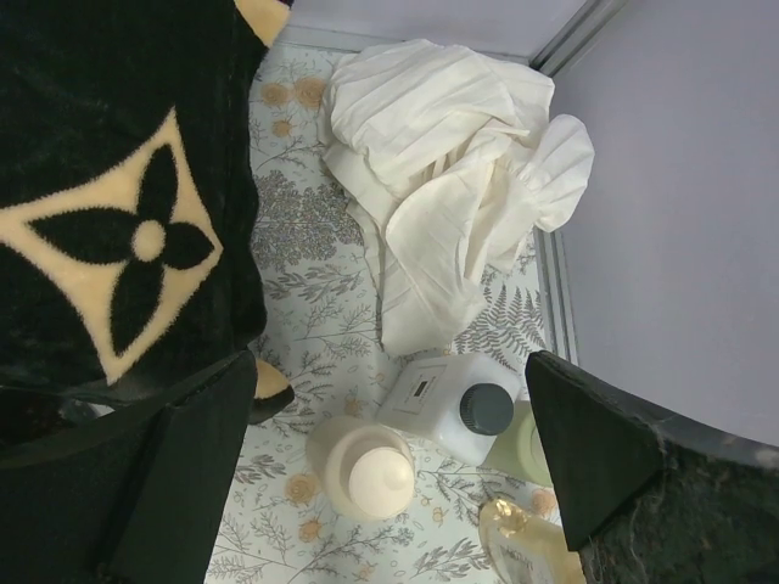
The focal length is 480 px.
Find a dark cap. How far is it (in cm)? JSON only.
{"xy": [485, 404], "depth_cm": 32.3}
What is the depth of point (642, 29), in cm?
48.7
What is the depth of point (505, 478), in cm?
50.7
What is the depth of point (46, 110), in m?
0.238
